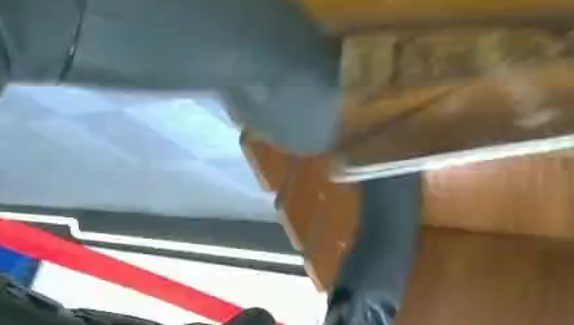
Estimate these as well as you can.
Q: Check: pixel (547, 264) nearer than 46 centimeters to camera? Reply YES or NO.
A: YES
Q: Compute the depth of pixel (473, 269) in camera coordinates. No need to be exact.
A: 25 centimeters
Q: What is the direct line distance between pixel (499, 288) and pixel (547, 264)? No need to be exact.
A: 2 centimeters
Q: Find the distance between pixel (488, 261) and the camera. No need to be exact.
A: 24 centimeters
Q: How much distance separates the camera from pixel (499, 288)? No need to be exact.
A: 24 centimeters
